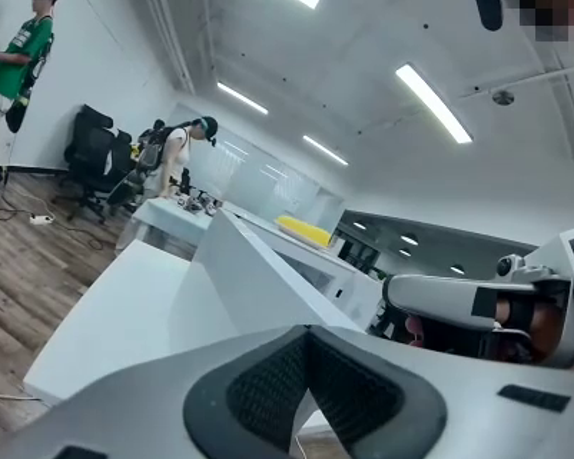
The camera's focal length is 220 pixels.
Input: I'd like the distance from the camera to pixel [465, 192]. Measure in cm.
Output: Approximately 290.6 centimetres.
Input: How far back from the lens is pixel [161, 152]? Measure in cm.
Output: About 159.5 centimetres.
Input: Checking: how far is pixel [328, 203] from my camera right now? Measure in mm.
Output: Somewhere near 6077 millimetres.
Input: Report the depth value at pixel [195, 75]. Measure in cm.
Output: Somewhere near 459.3 centimetres.
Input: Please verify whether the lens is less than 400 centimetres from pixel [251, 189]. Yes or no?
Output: No.
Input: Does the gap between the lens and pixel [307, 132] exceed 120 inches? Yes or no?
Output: Yes.
